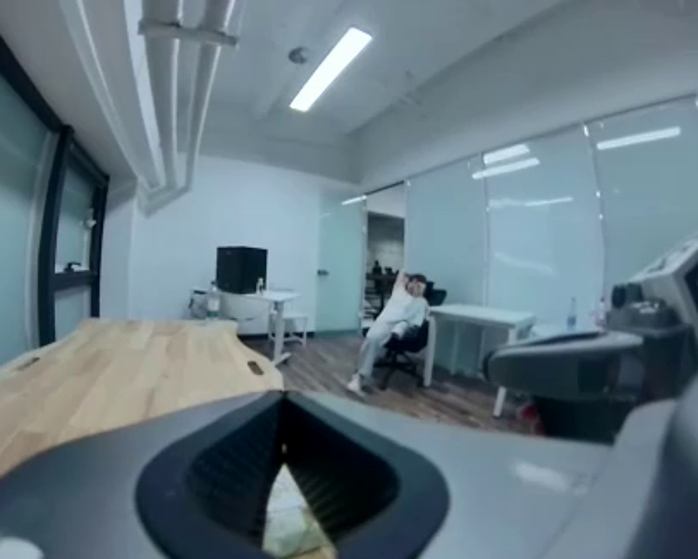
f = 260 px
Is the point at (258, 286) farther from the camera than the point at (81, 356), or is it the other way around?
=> That would be the point at (258, 286).
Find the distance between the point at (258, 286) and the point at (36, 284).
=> Roughly 1.96 m in a straight line.
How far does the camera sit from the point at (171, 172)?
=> About 2.22 m.
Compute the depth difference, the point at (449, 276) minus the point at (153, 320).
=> 2.16 m behind.
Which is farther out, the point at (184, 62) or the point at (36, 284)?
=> That would be the point at (184, 62).
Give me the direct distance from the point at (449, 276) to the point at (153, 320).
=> About 3.11 m, straight-line.
